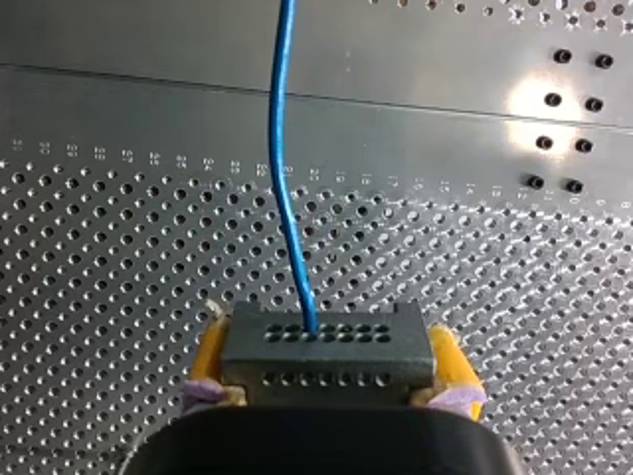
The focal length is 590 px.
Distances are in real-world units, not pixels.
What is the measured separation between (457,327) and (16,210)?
359mm

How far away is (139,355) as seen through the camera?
0.492m

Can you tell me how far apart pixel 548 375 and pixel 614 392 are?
0.060 m

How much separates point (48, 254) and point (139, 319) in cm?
8.7

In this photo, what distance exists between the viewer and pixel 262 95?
0.435 metres

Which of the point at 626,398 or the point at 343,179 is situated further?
the point at 626,398

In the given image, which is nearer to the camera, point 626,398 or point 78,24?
point 78,24

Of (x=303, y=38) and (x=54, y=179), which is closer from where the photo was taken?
(x=303, y=38)

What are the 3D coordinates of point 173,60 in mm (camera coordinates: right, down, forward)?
(-102, -125, 428)

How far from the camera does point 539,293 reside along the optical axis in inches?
18.83

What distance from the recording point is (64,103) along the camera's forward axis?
436 millimetres

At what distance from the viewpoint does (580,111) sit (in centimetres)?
43.8

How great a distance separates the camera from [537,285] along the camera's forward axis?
0.476 metres

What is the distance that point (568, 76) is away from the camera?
0.431 meters

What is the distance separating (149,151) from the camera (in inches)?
17.54

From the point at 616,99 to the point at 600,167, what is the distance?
0.049m

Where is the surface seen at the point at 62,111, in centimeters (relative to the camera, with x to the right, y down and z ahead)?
(-18.4, -9.1, 43.7)

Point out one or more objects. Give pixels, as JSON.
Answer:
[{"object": "cable", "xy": [277, 147]}, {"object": "dark connector", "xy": [325, 351]}]
